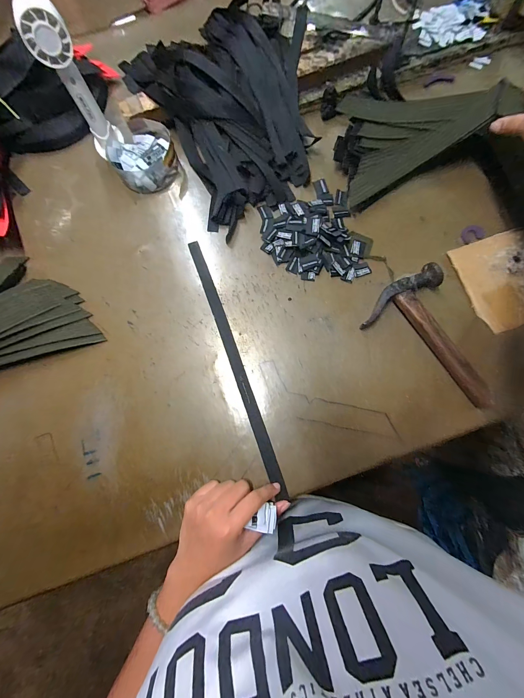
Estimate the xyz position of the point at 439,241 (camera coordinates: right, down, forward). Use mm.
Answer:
(256, -155, 387)

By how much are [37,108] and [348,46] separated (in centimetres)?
49.6

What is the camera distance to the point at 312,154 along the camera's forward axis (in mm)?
424

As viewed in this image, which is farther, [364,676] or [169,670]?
[169,670]

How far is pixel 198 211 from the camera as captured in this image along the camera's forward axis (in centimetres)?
41.5

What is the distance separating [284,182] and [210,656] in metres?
0.529

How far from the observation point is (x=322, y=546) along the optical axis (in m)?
0.250

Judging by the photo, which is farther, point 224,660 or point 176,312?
point 176,312

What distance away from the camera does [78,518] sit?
1.105 feet

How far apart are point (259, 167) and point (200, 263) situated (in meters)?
0.163

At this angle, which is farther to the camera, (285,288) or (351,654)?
(285,288)

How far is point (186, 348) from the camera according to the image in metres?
0.370

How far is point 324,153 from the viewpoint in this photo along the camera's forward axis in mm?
423

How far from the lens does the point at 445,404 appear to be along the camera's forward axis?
0.336 metres

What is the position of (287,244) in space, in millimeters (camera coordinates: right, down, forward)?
(36, -148, 379)

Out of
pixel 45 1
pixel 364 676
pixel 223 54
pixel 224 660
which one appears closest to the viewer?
pixel 364 676

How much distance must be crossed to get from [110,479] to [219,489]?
148 millimetres

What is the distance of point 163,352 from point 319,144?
15.99 inches

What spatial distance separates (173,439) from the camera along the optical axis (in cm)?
35.3

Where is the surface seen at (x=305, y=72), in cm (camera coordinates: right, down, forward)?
(6.7, -42.4, 41.1)

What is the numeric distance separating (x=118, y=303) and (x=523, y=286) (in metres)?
0.561

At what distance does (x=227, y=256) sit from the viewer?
0.396 m

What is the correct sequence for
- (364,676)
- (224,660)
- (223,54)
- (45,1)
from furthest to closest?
(223,54) > (45,1) > (224,660) > (364,676)
